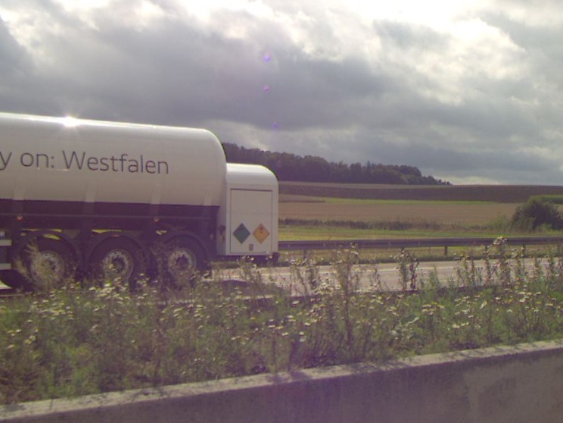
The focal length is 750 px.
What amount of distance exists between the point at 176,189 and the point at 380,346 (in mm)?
12299

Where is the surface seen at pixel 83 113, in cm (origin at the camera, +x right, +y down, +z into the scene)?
(-391, -186, 1467)

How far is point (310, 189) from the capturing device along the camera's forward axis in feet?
54.3

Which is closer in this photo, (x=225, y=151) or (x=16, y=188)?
(x=16, y=188)

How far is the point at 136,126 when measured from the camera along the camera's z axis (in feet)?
49.0

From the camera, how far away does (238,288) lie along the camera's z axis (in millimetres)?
4932

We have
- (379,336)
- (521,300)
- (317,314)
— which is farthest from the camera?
(521,300)

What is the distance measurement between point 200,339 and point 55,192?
1194 cm

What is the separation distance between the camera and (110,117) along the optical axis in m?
14.8

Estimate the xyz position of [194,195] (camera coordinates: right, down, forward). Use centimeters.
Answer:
(-182, -32, 1548)

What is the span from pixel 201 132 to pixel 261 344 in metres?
13.1

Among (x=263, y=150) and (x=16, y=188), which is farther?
(x=263, y=150)

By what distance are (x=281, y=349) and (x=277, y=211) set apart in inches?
530

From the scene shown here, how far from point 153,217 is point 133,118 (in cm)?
197

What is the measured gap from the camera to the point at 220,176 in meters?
15.5

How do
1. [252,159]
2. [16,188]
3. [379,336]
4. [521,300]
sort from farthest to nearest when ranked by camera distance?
[252,159] → [16,188] → [521,300] → [379,336]

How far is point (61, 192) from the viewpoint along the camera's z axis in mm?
14171

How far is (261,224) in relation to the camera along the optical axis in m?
16.2

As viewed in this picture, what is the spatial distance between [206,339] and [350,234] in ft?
72.9

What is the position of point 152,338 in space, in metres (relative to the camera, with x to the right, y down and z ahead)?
(-0.54, 0.51, 3.14)

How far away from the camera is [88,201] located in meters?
14.2

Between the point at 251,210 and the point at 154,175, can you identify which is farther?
the point at 251,210

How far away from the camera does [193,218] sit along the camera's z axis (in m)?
15.6
